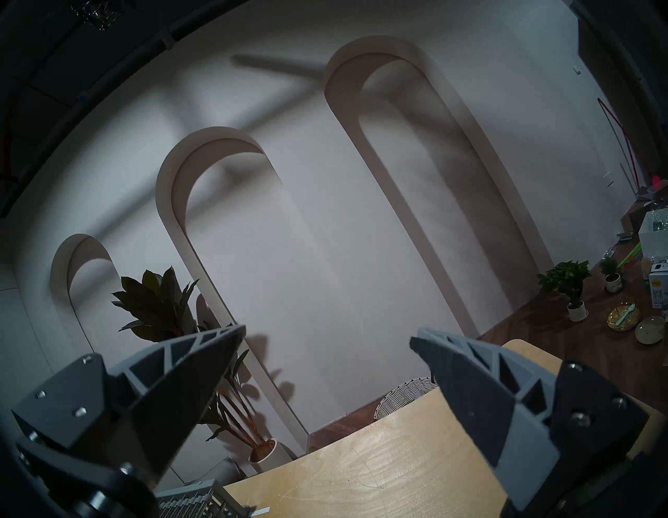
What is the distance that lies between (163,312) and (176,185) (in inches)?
37.01

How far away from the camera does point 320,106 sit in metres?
1.528

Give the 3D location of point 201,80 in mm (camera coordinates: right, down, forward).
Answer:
(-888, -1229, 1538)

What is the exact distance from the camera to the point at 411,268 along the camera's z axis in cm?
154.2

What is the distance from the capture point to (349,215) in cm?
153.9

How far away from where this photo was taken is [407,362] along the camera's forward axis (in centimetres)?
157.6

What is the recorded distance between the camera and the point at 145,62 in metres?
1.550

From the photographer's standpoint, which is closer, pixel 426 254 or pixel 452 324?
pixel 452 324

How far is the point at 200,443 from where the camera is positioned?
1743 mm

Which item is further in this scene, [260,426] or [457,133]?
[457,133]

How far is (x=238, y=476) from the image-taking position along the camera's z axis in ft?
5.001

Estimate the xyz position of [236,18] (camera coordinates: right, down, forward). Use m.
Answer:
(-0.693, -1.765, 1.525)

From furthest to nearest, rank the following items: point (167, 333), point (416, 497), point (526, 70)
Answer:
point (526, 70) → point (167, 333) → point (416, 497)

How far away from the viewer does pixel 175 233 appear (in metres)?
1.630

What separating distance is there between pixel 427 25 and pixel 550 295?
83.10 inches

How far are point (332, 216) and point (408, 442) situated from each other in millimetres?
1308

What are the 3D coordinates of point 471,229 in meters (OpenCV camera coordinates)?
(0.981, -0.208, 1.710)

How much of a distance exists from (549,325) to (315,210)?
1.588 meters

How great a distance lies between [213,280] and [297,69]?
1528 millimetres

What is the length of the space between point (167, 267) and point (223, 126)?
975mm

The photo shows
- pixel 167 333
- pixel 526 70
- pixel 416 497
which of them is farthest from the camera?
pixel 526 70

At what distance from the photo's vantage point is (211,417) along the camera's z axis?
1331 millimetres

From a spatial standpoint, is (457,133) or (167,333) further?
(457,133)
